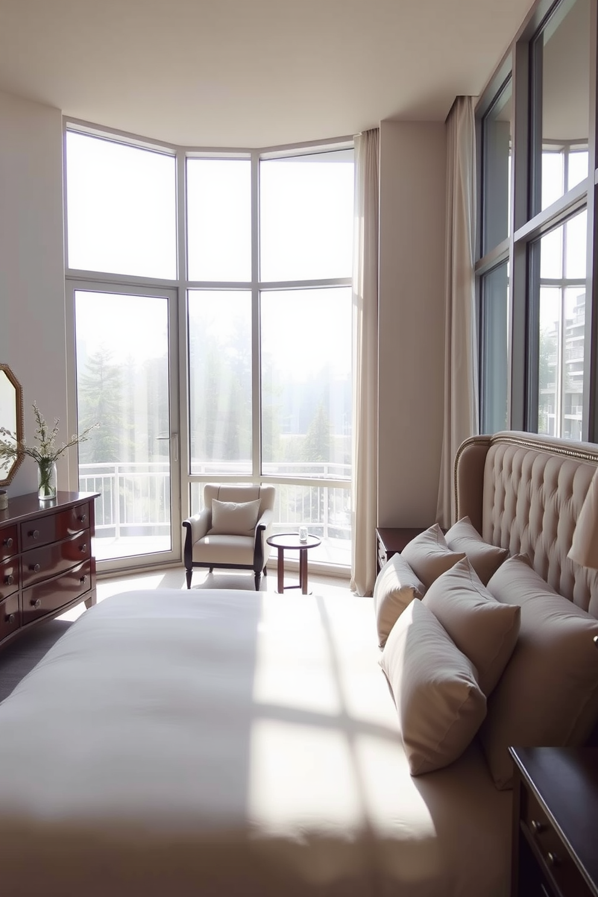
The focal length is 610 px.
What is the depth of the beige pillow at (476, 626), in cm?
168.8
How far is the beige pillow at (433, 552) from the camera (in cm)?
252.1
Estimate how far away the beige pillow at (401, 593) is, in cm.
229.9
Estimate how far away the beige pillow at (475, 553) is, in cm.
246.3
